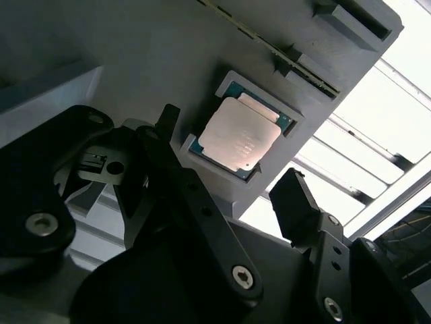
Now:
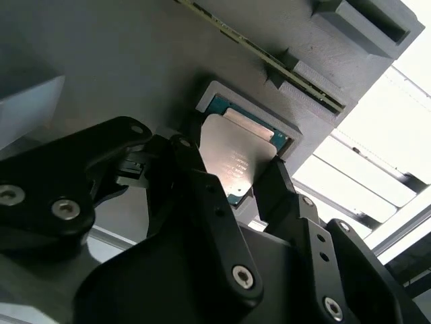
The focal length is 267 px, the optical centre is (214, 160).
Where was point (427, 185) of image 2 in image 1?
[414, 164]
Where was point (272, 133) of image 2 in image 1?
[278, 116]
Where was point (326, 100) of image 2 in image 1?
[324, 86]
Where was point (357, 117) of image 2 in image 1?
[352, 104]
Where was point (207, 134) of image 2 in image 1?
[223, 115]
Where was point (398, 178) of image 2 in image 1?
[388, 158]
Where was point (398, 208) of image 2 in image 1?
[388, 186]
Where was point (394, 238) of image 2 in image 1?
[385, 213]
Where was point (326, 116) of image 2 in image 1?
[324, 100]
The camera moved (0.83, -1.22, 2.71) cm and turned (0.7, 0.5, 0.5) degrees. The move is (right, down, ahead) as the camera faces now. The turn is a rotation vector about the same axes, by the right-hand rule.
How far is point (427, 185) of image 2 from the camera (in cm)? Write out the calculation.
In image 1: (414, 164)
Lens distortion: small
Without the rotation = (414, 164) rotated by (-0.7, -0.5, -0.5) degrees = (410, 166)
Shift in y = 166 - 185 = -19 px
Pixels from centre = 166 - 160 = 6 px
Depth = (focal length * move down - pixels from centre * move ahead) / shift = (267 * (-1.22) - 6 * 2.71) / (-19) = (-325.74 - 16.26) / (-19) = -342 / (-19) = 18.0 cm
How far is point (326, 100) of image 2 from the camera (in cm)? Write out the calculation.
In image 1: (324, 86)
Lens distortion: small
Without the rotation = (324, 86) rotated by (-0.7, -0.5, -0.5) degrees = (320, 89)
Shift in y = 89 - 100 = -11 px
Pixels from centre = 89 - 160 = -71 px
Depth = (focal length * move down - pixels from centre * move ahead) / shift = (267 * (-1.22) - (-71) * 2.71) / (-11) = (-325.74 - (-192.41)) / (-11) = -133.33 / (-11) = 12.1 cm
